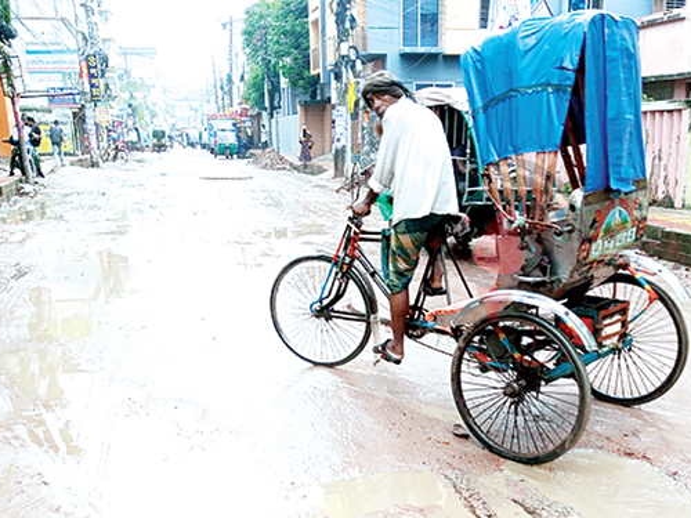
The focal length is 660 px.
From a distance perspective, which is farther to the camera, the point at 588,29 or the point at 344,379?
the point at 344,379

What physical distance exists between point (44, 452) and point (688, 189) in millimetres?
10573

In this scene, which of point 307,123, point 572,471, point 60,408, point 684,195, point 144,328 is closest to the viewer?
point 572,471

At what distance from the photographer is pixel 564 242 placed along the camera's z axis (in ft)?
10.8

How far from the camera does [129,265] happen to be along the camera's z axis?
7.85 m

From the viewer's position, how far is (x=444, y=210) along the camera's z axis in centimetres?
381

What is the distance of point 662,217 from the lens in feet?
32.4

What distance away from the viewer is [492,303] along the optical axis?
342 cm

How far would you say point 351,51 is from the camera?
20.3m

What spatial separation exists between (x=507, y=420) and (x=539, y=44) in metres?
1.96

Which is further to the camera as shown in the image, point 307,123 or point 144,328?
point 307,123

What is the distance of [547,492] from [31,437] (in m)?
2.63

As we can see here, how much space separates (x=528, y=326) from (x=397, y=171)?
3.72 feet

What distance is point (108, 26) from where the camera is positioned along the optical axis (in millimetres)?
66171

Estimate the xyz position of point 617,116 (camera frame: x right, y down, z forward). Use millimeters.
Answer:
(1336, -700, 3220)

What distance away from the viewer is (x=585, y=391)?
9.86ft

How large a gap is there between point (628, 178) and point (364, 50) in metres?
24.5

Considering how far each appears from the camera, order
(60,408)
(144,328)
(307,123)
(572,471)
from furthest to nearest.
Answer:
1. (307,123)
2. (144,328)
3. (60,408)
4. (572,471)

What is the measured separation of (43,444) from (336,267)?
1.98 meters

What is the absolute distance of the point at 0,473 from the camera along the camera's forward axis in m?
3.15

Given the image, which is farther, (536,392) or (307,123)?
(307,123)

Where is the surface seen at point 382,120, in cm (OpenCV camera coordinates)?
(22, -81, 389)

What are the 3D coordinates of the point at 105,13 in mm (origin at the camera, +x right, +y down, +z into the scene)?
(-23353, -24006, 65295)
